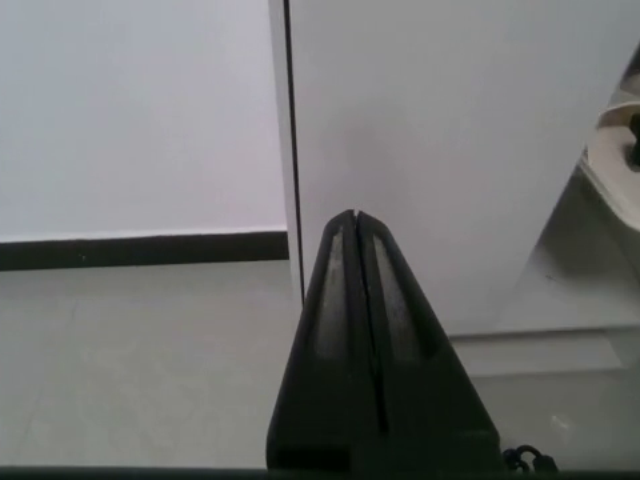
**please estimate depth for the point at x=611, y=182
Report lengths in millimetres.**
Estimated at 425 mm.

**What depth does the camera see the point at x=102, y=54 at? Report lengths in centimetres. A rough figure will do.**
58 cm or so.

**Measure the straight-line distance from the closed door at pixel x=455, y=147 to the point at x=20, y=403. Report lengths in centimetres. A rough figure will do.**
Estimated: 75 cm.

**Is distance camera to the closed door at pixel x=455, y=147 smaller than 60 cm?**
Yes

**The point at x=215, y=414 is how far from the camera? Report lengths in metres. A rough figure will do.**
Roughly 0.67 m from the viewpoint.

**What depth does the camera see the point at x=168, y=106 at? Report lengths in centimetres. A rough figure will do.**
Roughly 63 cm.

